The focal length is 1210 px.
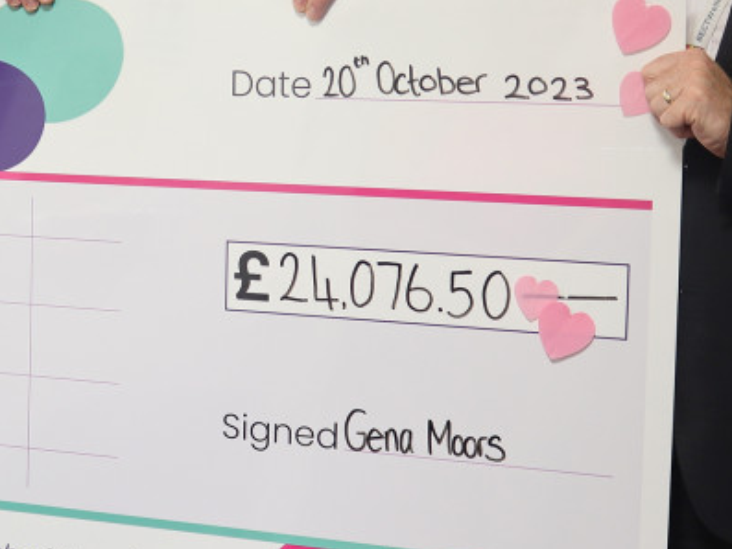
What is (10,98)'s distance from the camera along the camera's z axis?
1382 millimetres

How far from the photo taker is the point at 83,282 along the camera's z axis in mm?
1375

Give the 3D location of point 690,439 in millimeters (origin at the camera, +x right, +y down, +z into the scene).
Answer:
(340, 172, 1360)

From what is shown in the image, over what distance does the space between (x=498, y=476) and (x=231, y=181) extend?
1.40ft

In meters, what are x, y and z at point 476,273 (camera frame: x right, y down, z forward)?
(0.12, 0.00, 1.32)

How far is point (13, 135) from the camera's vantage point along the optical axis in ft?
4.52

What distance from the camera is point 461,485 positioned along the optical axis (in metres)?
1.34

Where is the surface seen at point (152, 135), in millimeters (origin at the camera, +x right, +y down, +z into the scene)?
(-244, -159, 1353)

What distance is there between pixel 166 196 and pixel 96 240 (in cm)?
10

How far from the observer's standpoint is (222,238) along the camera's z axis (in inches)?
53.2

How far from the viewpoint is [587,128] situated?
4.21ft

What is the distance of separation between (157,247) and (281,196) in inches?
6.1

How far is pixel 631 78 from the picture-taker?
1.27 m

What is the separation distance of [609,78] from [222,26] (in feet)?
1.39

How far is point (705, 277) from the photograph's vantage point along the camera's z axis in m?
1.34

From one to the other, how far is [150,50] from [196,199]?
182 mm

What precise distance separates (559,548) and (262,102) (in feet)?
1.87

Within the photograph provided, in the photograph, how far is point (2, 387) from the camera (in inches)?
54.9
